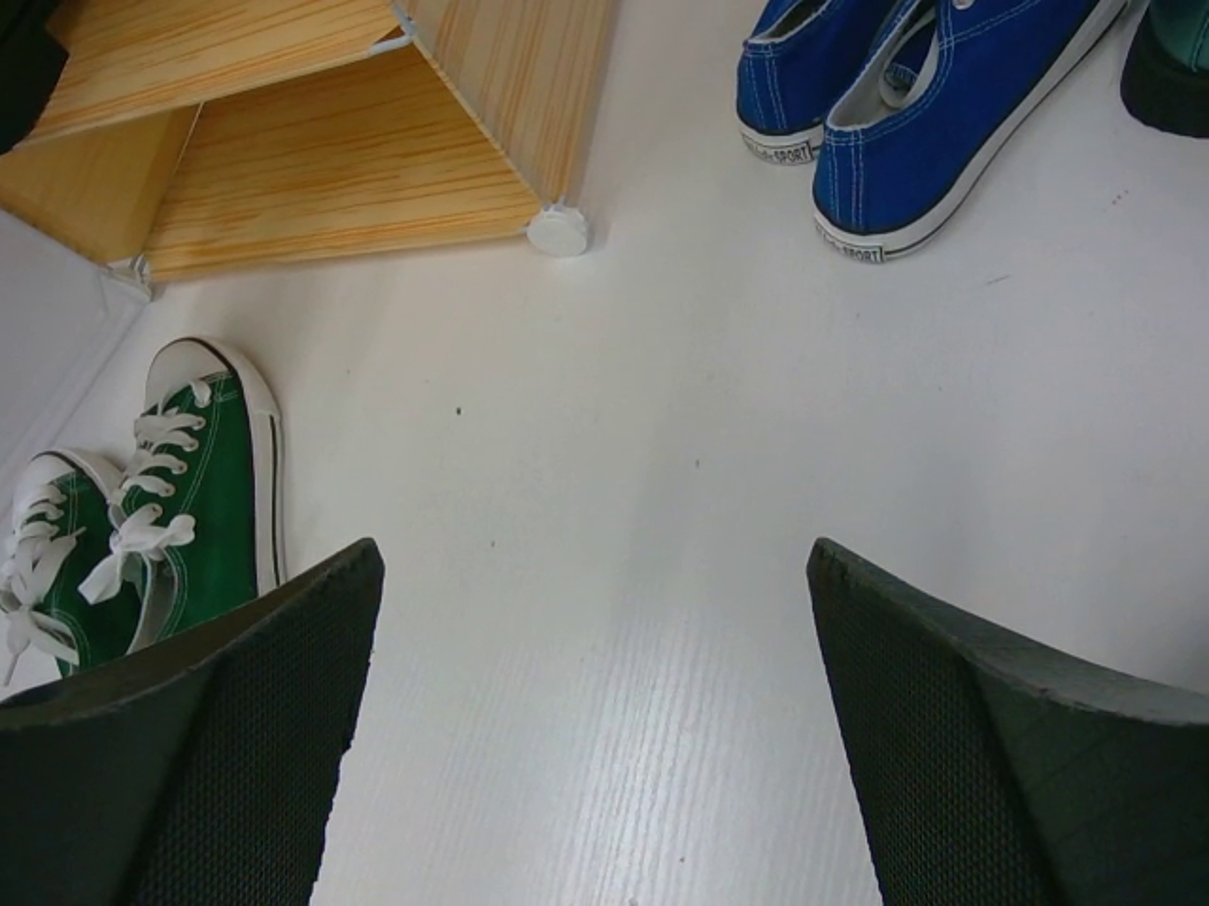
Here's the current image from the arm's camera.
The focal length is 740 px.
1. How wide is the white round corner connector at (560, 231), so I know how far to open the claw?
approx. 3.7cm
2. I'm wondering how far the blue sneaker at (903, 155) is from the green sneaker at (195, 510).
approx. 41.9cm
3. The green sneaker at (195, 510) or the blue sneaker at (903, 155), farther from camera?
the green sneaker
